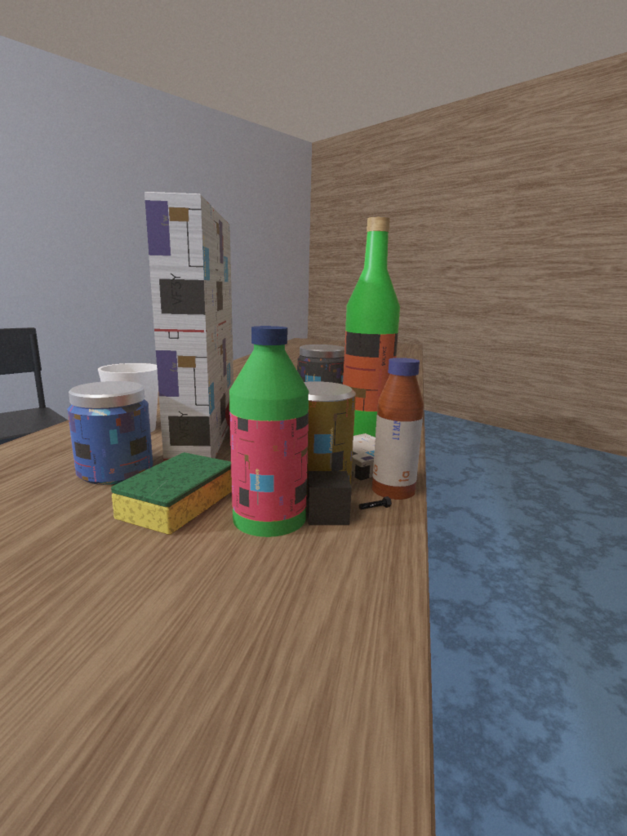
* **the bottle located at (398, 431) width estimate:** 4 cm
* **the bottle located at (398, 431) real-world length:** 14 cm
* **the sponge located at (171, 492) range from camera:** 39 cm
